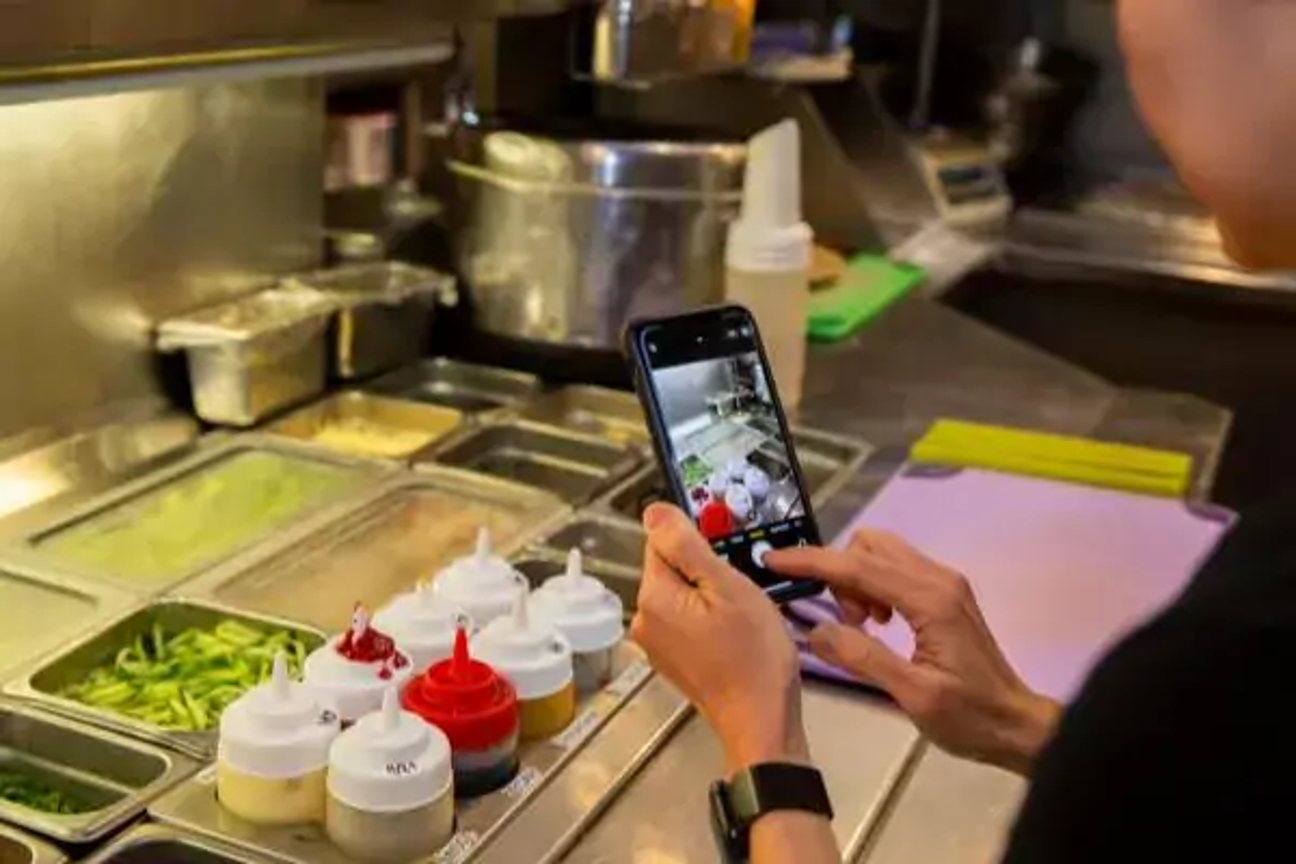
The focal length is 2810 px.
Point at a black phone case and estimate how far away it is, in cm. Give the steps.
Pixel: (662, 430)
Opposite edges: (642, 318), (819, 590)
Size in the image = √((819 − 642)² + (590 − 318)²) = 325 px
Actual size ≈ 16.9 cm
Distance from the camera = focal length × actual size / size in the image = 2810 × 16.9 / 325 = 146.1 cm
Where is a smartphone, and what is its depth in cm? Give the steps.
Pixel: (724, 439)
Opposite edges: (675, 316), (791, 599)
Size in the image = √((791 − 675)² + (599 − 316)²) = 306 px
Actual size ≈ 16.0 cm
Distance from the camera = focal length × actual size / size in the image = 2810 × 16.0 / 306 = 146.9 cm
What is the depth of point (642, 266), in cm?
189.4
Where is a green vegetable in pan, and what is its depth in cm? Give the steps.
Pixel: (186, 675)
Opposite edges: (59, 694), (307, 646)
Size in the image = √((307 − 59)² + (694 − 646)²) = 253 px
Actual size ≈ 13.2 cm
Distance from the camera = focal length × actual size / size in the image = 2810 × 13.2 / 253 = 146.6 cm
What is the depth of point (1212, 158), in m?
1.054
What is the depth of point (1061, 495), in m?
1.788
